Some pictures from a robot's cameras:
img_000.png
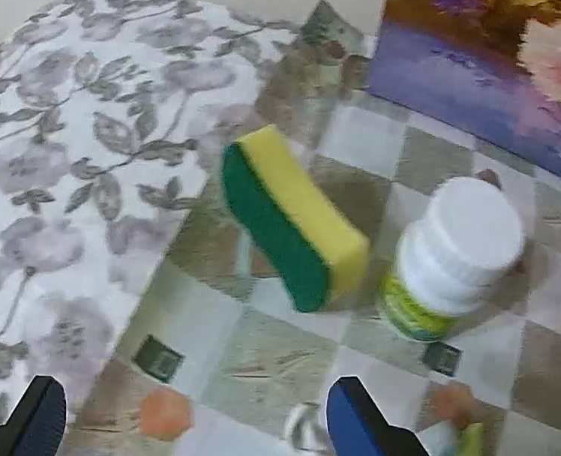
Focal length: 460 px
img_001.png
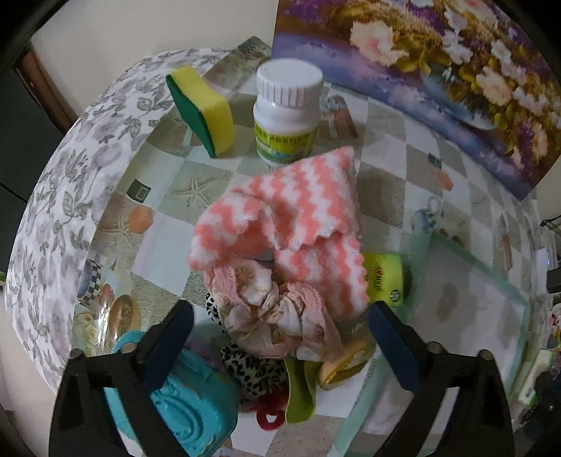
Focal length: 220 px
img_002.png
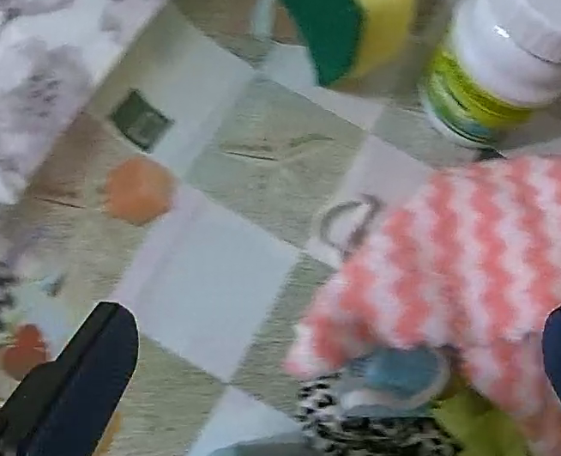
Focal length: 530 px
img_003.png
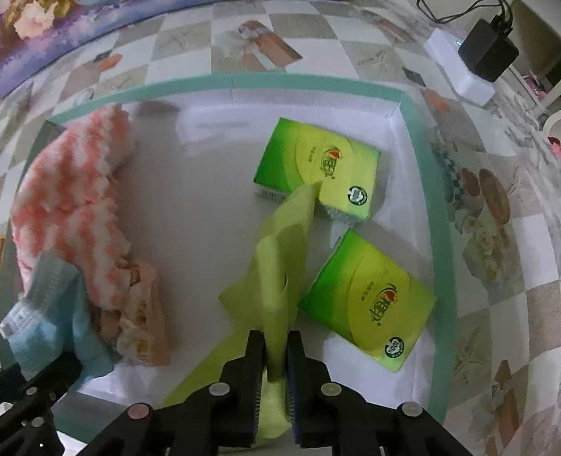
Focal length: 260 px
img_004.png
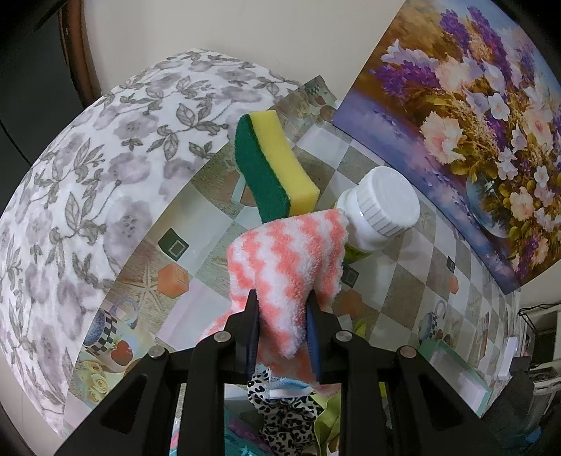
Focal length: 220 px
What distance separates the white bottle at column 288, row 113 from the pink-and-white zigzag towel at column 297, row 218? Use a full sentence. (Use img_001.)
The segment joining the white bottle at column 288, row 113 and the pink-and-white zigzag towel at column 297, row 218 has a length of 85 mm.
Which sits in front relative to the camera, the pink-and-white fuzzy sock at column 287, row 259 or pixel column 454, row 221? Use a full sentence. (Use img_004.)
From the camera's viewpoint, the closer of the pink-and-white fuzzy sock at column 287, row 259 and pixel column 454, row 221 is the pink-and-white fuzzy sock at column 287, row 259.
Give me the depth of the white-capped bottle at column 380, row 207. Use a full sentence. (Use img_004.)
The distance from the camera to the white-capped bottle at column 380, row 207 is 129 mm.
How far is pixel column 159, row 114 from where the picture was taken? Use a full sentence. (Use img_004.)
In camera coordinates, pixel column 159, row 114 has a depth of 238 mm.
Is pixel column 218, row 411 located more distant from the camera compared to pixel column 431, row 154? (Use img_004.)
no
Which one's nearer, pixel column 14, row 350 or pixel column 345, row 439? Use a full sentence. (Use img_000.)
Comparing pixel column 14, row 350 and pixel column 345, row 439, the smaller distance from the camera belongs to pixel column 345, row 439.
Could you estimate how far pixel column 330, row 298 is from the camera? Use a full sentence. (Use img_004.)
The distance from the camera to pixel column 330, row 298 is 122 mm.
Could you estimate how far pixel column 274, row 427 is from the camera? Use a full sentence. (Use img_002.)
The photo places pixel column 274, row 427 at a depth of 219 mm.
